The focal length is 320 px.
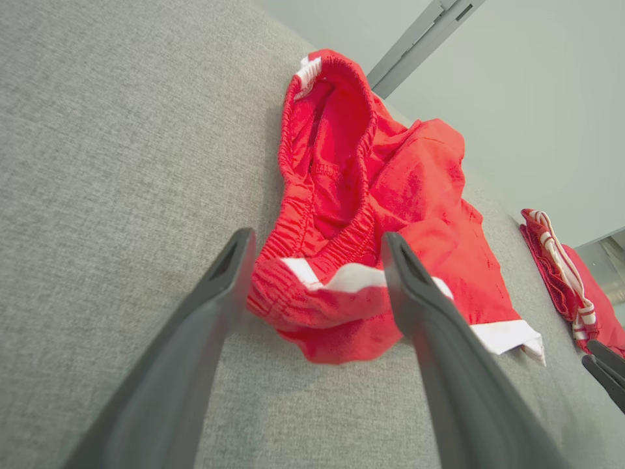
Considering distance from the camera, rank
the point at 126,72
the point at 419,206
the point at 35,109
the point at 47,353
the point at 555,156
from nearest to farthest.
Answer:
the point at 47,353
the point at 35,109
the point at 126,72
the point at 419,206
the point at 555,156

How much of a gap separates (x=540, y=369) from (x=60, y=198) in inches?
14.25

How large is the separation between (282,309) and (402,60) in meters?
0.67

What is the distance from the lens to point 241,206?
0.524 feet

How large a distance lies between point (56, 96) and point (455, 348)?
0.563 feet

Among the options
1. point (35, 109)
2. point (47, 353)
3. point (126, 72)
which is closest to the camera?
point (47, 353)

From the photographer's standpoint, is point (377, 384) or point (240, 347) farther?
point (377, 384)

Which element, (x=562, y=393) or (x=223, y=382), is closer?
(x=223, y=382)

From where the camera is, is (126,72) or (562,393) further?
(562,393)

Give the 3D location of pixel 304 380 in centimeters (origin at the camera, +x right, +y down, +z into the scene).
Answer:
(-0.4, 6.4, 14.1)

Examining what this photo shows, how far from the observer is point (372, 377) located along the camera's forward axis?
163 mm

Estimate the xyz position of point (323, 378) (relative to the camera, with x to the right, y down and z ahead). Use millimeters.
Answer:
(5, 66, 147)

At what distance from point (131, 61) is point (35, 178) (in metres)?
0.09

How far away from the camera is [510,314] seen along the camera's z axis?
24.5 cm

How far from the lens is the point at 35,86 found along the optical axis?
4.84 inches

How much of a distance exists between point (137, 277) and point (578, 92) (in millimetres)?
918

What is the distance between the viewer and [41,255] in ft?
0.34

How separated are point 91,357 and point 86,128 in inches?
3.65

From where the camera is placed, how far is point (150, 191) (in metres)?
0.14

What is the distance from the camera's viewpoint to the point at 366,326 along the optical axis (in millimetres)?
129

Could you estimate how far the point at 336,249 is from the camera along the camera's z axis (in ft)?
0.52

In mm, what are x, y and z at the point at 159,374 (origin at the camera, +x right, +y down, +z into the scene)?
(-29, 27, 61)

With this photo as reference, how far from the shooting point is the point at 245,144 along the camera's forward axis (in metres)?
0.18
